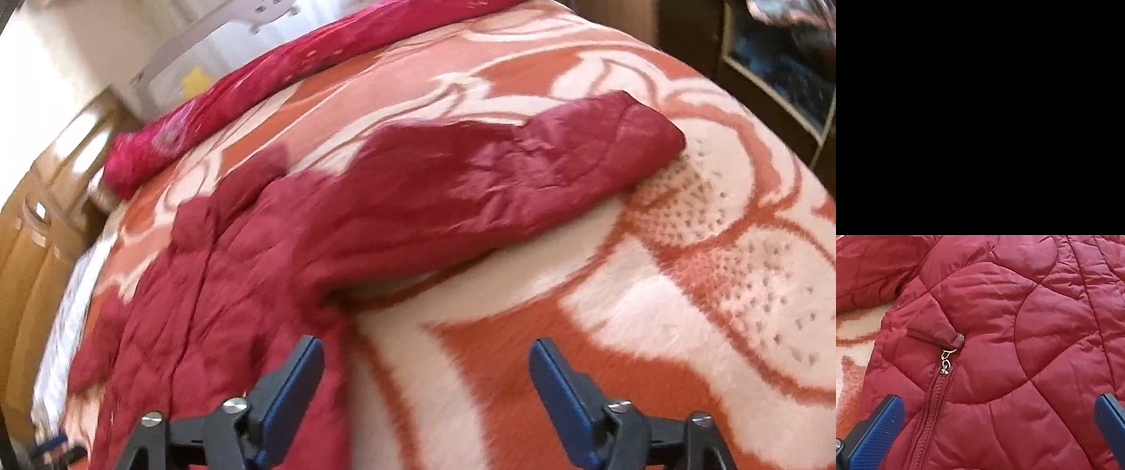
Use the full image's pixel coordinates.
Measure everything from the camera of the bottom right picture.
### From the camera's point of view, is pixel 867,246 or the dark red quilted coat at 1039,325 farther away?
pixel 867,246

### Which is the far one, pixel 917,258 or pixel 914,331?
pixel 917,258

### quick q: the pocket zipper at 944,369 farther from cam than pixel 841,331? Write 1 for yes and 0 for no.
0

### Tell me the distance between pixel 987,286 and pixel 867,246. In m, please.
0.19

